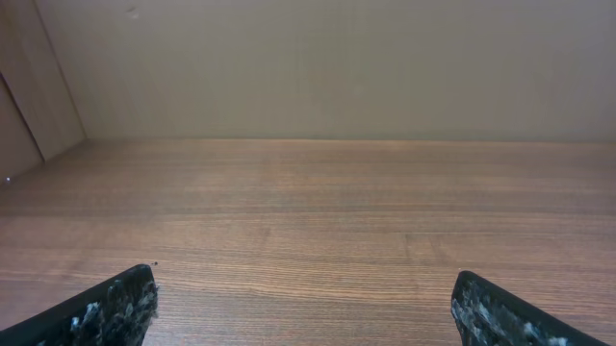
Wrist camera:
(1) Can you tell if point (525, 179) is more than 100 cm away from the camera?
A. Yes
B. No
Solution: B. No
